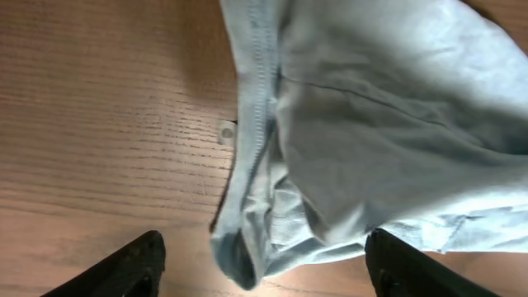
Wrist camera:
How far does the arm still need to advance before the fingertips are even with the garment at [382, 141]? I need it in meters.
Roughly 0.080 m.

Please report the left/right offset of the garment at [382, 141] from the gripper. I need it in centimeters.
Estimate: 7.3 cm to the right.

